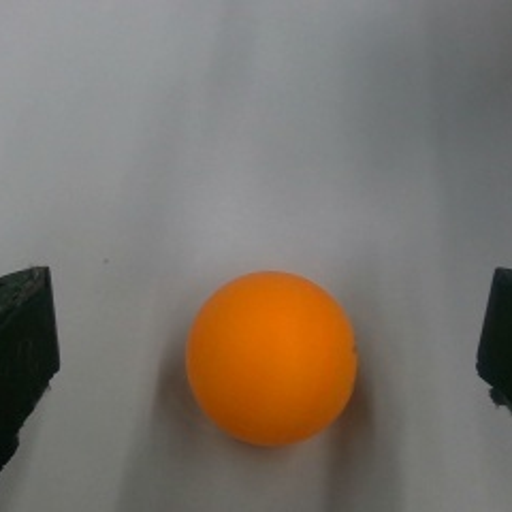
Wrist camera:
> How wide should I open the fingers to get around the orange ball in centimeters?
I'd estimate 3.7 centimeters.
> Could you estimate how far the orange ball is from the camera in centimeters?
I'd estimate 9.4 centimeters.
